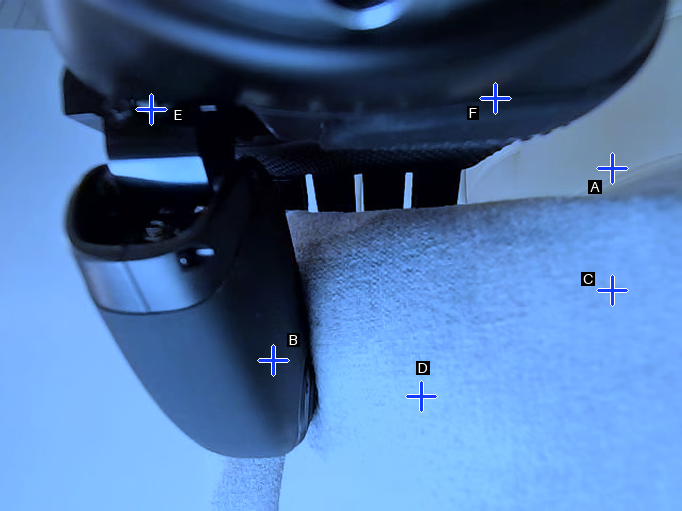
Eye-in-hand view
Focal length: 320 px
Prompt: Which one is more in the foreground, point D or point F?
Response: point F

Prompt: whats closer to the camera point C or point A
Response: point C

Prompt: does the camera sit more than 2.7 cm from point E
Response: yes

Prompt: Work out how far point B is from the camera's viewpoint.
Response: 6.4 cm

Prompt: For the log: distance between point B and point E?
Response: 4.8 cm

